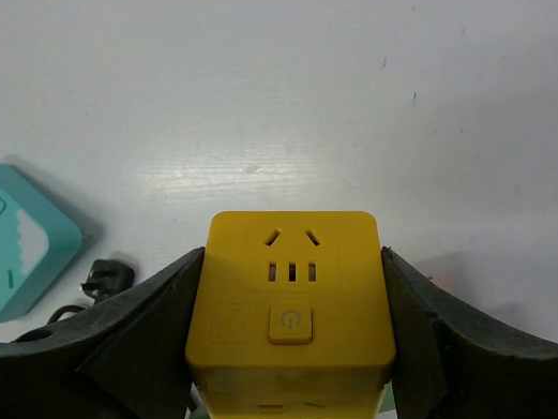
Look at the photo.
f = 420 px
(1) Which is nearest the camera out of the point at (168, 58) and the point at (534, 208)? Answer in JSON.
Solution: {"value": "point at (534, 208)"}
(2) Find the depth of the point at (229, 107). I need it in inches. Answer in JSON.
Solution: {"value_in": 14.3}
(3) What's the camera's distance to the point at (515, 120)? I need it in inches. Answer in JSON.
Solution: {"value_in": 11.7}
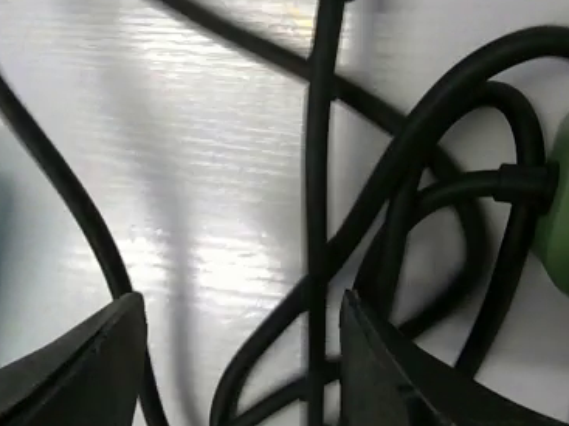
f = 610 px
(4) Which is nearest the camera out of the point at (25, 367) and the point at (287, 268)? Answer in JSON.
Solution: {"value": "point at (25, 367)"}
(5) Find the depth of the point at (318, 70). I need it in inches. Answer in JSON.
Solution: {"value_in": 6.0}
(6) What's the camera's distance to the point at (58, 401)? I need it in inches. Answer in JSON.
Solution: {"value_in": 3.3}
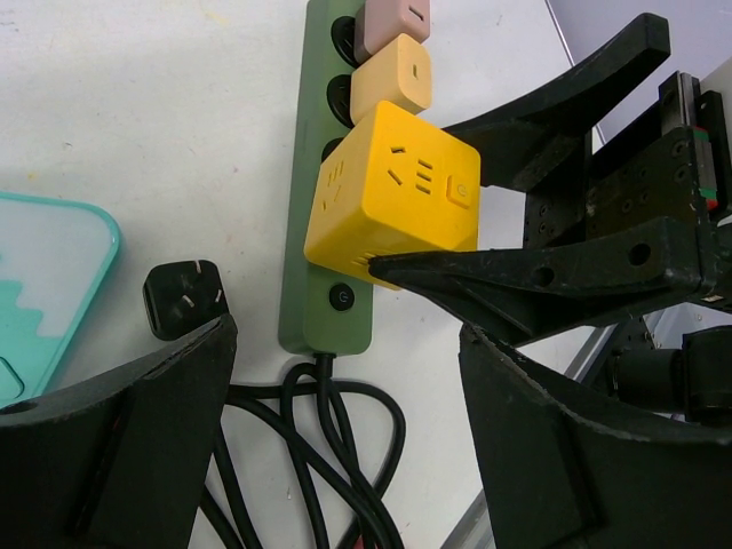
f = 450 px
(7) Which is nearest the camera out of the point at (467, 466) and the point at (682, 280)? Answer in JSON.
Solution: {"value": "point at (682, 280)"}
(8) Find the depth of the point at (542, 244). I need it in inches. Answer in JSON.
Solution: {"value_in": 8.6}
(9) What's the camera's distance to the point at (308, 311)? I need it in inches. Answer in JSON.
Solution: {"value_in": 9.3}
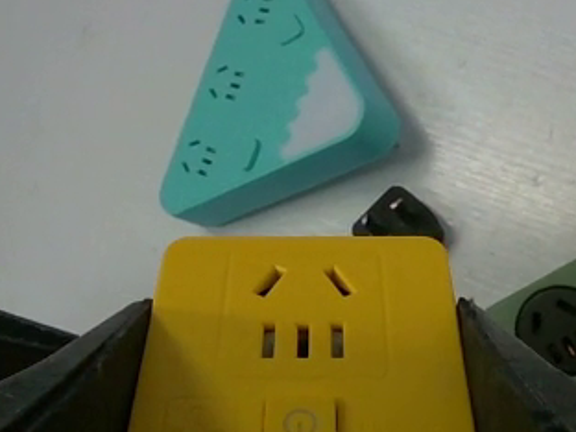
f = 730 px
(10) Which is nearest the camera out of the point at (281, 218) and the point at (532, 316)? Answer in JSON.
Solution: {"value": "point at (532, 316)"}
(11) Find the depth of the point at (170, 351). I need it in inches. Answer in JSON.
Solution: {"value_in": 5.2}
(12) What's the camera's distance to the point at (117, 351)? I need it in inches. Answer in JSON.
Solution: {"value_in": 4.8}
